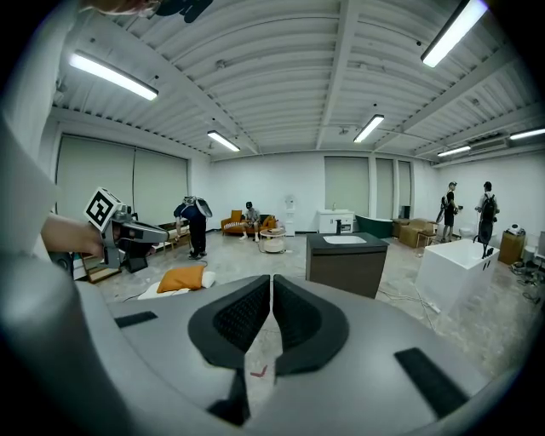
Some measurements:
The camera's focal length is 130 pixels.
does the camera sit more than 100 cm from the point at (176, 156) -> Yes
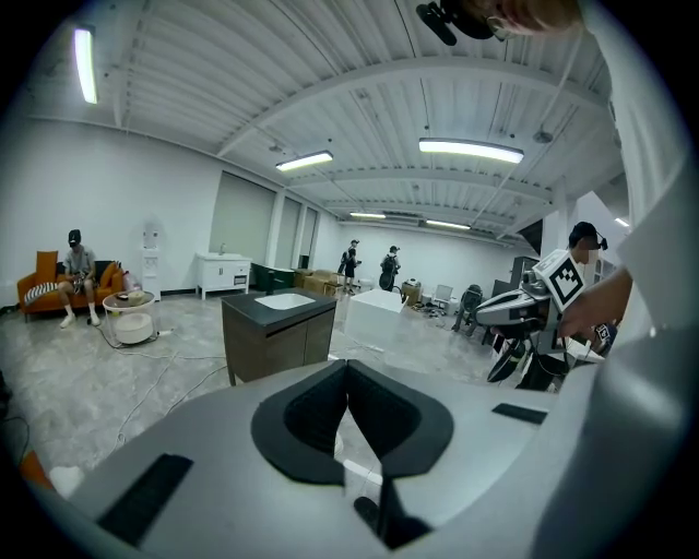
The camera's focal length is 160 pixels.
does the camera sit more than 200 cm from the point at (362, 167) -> Yes
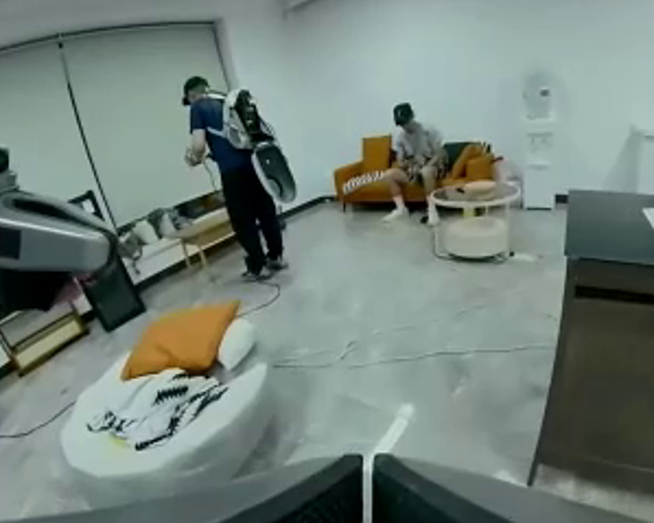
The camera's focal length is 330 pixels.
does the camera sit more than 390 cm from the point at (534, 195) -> No
